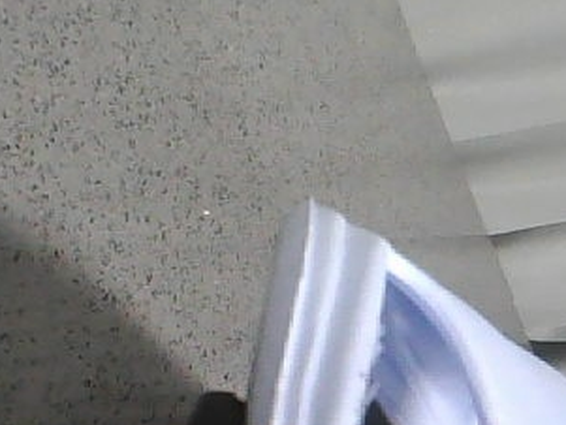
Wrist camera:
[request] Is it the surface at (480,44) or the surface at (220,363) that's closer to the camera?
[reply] surface at (220,363)
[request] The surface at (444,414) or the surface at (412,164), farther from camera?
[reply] surface at (412,164)
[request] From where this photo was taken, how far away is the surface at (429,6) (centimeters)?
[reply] 67.8
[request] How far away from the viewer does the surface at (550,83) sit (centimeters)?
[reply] 70.9
